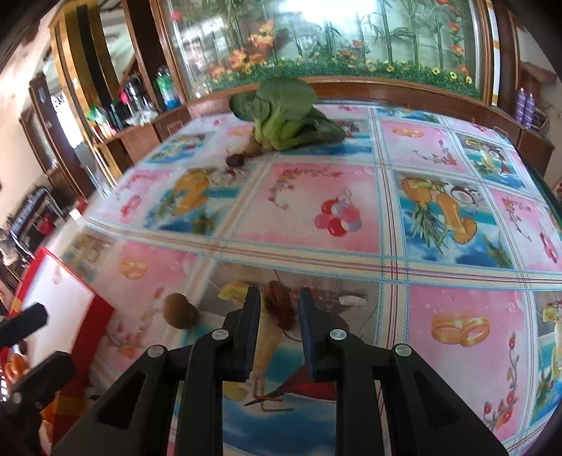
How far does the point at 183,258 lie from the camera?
0.175m

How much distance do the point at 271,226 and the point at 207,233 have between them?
6.0 cm

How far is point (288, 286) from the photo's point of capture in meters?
0.140

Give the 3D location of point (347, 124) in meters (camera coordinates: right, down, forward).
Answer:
(0.108, -0.177, 0.295)

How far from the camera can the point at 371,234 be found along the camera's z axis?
0.512ft

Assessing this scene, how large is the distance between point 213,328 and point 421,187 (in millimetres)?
224

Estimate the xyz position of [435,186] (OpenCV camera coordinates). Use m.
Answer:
(0.165, -0.054, 0.180)

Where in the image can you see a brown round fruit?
(181, 310)

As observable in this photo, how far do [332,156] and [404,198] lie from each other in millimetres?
104

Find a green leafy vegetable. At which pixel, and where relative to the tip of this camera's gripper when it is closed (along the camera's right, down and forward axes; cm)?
(281,116), offset (0.2, -18.4, 10.6)

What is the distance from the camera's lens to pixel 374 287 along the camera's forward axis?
12.7 cm

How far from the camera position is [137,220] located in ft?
0.761

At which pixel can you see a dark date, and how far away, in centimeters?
(235, 160), 25.6 centimeters

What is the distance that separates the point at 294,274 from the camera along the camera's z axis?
14.6 cm

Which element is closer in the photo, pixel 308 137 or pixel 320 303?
pixel 320 303

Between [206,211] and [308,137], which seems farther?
[308,137]

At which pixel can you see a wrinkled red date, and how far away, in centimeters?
(281,310), 11.9 centimeters

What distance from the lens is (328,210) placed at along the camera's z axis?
7.12 inches

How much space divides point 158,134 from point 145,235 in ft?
4.004

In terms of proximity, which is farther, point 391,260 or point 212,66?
point 212,66

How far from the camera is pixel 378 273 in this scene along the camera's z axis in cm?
13.3
